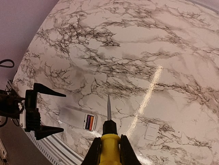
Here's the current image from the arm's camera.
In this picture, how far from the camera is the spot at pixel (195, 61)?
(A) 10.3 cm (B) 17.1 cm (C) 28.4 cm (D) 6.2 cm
(C)

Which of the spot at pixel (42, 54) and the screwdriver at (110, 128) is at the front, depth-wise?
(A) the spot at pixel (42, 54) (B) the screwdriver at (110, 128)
(B)

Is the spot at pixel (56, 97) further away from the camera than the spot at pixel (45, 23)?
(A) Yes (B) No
(B)

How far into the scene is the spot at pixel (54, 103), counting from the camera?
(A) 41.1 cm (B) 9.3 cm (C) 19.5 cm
(A)

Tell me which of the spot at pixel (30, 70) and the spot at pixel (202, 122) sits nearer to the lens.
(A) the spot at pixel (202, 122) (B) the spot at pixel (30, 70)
(A)

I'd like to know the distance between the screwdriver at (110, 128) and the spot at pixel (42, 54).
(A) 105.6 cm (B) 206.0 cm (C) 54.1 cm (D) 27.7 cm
(C)

